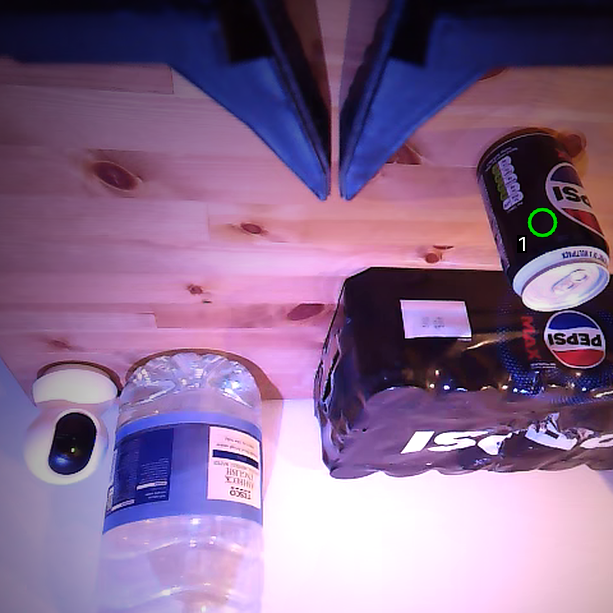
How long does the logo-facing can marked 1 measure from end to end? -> roughly 12.5 centimetres
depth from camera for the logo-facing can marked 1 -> roughly 36.0 centimetres
